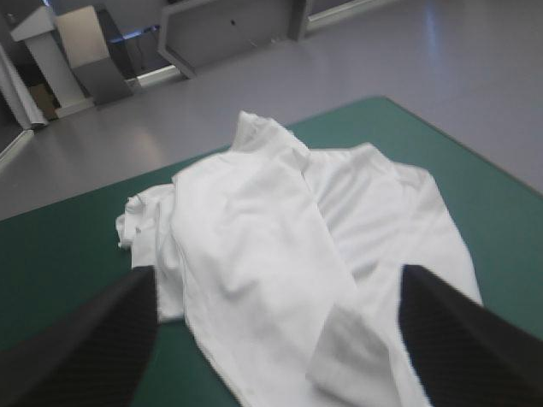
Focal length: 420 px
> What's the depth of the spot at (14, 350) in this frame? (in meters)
0.079 m
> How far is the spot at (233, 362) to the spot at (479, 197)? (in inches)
11.5 in
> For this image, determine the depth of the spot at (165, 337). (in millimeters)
366 mm
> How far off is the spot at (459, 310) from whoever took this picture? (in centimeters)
9.2 cm
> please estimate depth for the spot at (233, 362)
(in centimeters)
32.7 cm
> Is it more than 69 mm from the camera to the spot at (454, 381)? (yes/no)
Yes
